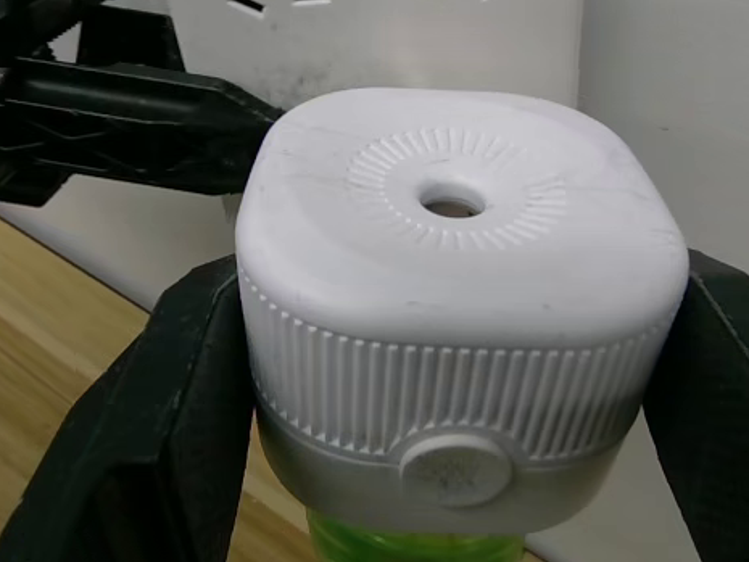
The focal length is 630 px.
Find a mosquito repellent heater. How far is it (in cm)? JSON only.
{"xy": [461, 297], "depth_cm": 6.7}
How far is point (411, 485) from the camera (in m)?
0.075
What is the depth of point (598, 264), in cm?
7.4
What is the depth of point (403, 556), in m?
0.096
